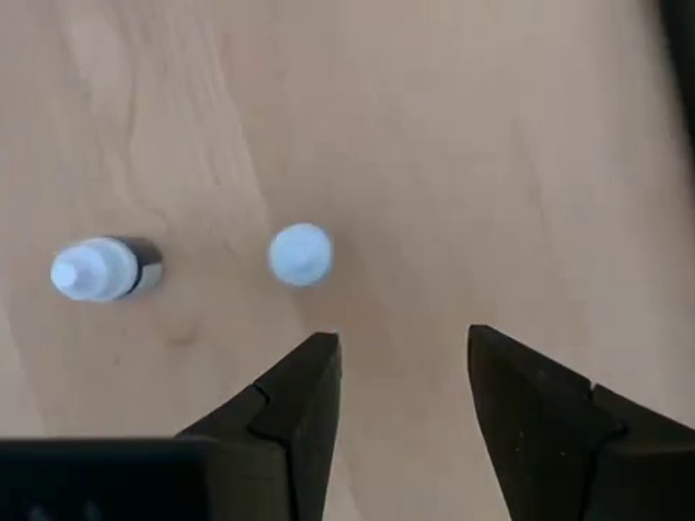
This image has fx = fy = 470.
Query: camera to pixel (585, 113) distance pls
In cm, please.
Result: 16.1 cm
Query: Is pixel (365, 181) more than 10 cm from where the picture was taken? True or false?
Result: true
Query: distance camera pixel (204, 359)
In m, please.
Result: 0.159 m
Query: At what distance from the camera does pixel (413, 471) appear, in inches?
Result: 6.4 in
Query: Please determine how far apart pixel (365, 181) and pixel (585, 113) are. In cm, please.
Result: 8.1 cm
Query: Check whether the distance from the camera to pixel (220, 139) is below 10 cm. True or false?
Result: false
